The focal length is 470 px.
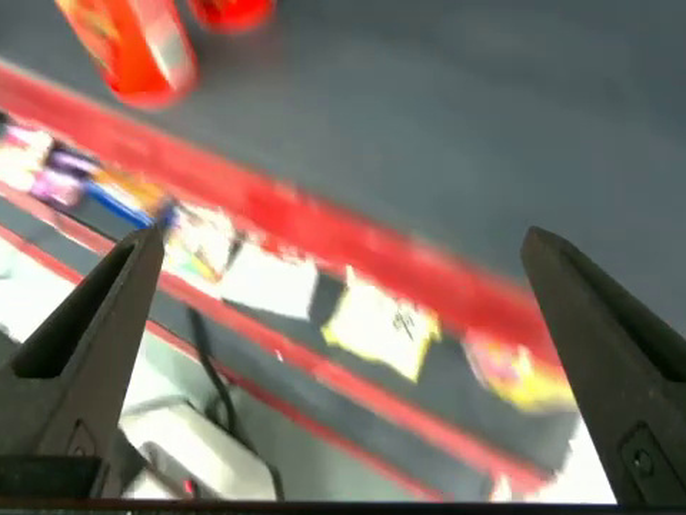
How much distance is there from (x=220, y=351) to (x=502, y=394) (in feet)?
2.099

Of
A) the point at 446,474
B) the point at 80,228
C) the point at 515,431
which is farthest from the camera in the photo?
the point at 446,474

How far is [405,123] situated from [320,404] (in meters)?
0.800

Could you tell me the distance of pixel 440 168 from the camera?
0.269 meters

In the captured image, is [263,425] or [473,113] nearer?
[473,113]

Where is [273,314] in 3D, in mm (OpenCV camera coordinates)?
(-100, 81, 667)

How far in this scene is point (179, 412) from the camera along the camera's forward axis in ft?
3.287

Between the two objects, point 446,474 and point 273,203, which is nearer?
point 273,203

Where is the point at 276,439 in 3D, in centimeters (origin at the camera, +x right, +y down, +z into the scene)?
(-14.7, 39.9, 102.1)

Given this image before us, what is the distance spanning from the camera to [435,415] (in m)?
0.608

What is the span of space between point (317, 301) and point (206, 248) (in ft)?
0.613

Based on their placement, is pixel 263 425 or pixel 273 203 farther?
pixel 263 425

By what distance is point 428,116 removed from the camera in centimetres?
28.8

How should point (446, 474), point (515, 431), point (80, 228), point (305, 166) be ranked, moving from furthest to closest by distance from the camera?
point (446, 474), point (80, 228), point (515, 431), point (305, 166)

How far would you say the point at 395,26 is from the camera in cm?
33.0

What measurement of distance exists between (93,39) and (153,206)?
0.488 metres

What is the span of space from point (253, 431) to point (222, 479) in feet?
0.405

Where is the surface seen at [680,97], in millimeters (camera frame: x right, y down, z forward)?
(195, -93, 290)

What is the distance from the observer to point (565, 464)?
0.581 m

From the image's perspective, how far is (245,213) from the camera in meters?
0.294

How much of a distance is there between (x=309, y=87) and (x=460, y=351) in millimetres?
445

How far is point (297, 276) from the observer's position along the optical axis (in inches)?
26.26

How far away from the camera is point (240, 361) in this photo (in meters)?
1.027
